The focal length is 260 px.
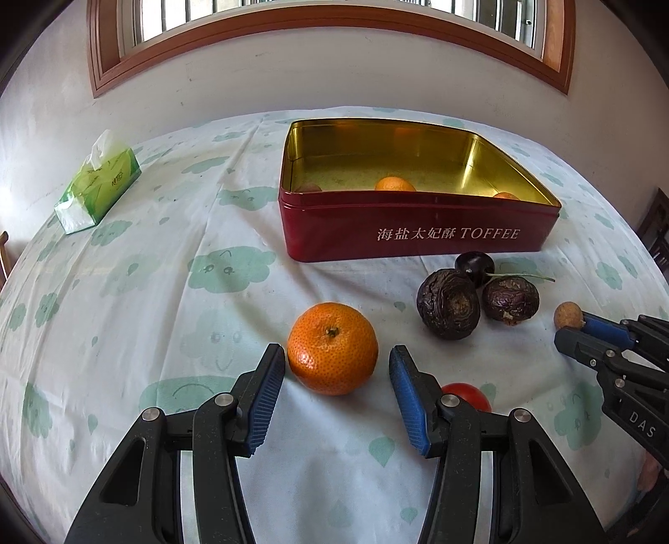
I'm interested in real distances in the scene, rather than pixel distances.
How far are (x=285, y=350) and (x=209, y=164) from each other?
0.286 metres

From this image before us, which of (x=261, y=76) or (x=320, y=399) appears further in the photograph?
(x=261, y=76)

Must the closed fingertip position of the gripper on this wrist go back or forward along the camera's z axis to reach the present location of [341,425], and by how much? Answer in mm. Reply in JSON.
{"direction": "back", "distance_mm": 25}

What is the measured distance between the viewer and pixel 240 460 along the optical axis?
0.299ft

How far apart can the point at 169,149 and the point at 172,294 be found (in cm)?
39.3

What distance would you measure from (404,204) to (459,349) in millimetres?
89

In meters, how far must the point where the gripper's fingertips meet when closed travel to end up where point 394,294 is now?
0.051

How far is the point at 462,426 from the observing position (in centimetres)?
6.1

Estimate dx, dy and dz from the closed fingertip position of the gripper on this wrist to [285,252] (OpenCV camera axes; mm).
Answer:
(-35, -57, 46)

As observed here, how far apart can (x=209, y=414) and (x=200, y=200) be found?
22.7cm

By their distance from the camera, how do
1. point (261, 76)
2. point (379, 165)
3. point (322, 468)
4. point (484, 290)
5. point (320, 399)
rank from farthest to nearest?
point (261, 76) → point (379, 165) → point (484, 290) → point (320, 399) → point (322, 468)

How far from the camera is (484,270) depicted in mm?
144

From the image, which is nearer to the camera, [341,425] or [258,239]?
[341,425]

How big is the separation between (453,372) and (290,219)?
0.126m

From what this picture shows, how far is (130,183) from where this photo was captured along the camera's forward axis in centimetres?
27.1

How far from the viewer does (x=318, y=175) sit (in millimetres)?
251

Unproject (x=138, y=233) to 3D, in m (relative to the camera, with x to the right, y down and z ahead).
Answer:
(-0.198, -0.050, 0.197)

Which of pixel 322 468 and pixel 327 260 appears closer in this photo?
pixel 322 468

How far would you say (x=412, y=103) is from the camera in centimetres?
54.6

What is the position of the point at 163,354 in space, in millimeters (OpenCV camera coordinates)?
(-103, 42, 123)

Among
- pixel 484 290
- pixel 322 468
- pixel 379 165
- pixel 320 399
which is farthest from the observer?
pixel 379 165

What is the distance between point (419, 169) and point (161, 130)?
731 mm

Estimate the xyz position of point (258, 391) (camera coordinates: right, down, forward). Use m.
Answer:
(-0.027, 0.038, 0.082)

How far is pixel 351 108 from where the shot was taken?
45.1 centimetres

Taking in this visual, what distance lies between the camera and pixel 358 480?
0.289ft

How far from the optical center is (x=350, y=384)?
0.334 ft

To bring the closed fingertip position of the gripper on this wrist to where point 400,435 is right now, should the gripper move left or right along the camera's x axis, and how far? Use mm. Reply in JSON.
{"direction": "right", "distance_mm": 30}
